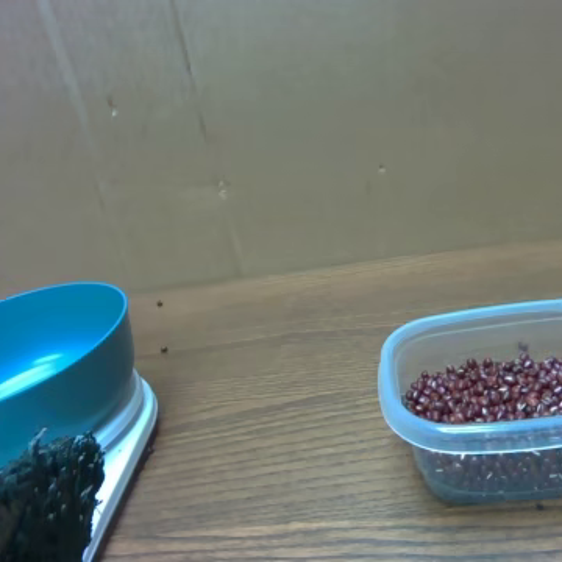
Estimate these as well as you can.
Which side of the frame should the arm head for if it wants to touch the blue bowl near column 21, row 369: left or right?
left
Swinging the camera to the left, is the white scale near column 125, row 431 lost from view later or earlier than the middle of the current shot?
later
